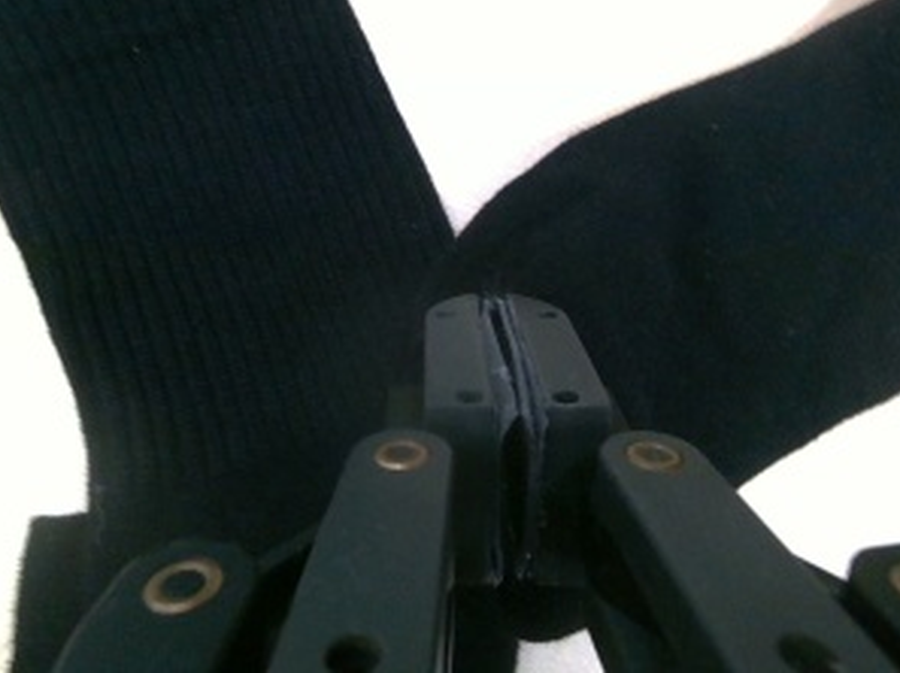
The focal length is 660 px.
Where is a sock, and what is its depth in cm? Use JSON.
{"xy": [789, 237], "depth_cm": 13.1}
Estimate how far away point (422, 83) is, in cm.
13.3
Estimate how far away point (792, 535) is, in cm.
13.8
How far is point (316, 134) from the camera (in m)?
0.13
